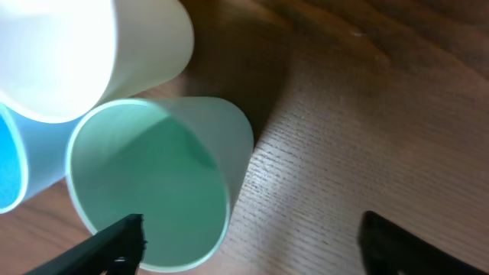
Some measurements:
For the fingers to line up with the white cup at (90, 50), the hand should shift 9 cm left.
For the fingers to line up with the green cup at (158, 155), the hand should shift 5 cm left.
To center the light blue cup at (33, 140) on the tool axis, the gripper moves 10 cm left and 2 cm up.
